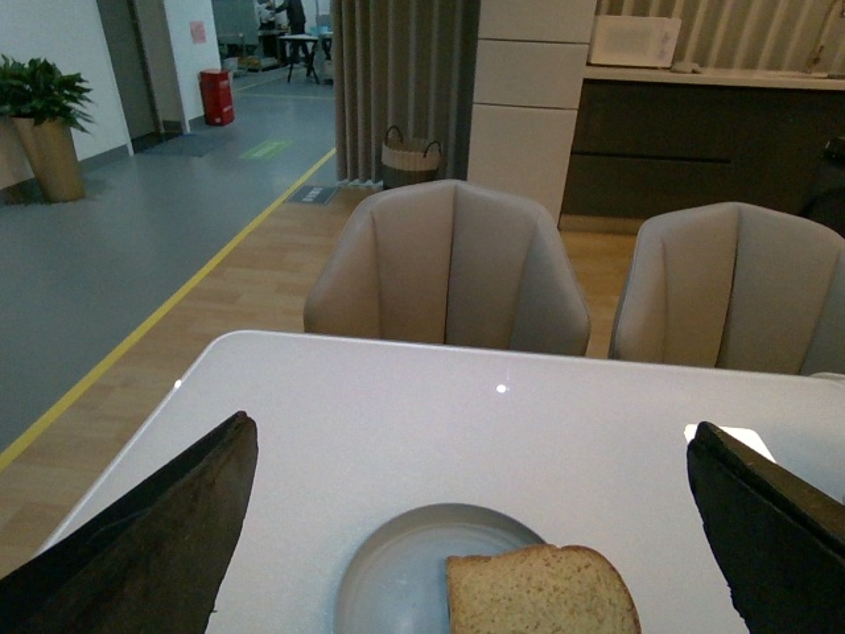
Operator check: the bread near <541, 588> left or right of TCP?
Right
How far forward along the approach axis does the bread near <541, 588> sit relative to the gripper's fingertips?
0.174m
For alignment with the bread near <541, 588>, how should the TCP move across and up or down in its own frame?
0.086m right; 0.315m down
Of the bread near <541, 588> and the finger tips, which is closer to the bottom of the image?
The bread near <541, 588>
